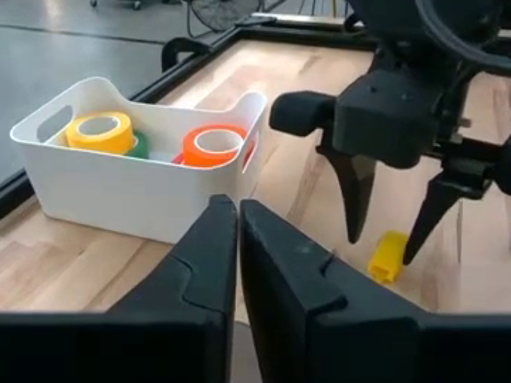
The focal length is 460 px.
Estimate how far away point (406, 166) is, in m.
0.237
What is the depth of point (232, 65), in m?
0.712
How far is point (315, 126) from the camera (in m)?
0.325
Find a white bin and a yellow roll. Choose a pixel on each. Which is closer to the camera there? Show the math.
White bin: pixel (141, 197), depth ≈ 34.7 cm
Yellow roll: pixel (100, 132), depth ≈ 44.5 cm
Comparison: 34.7 < 44.5
Closer: white bin
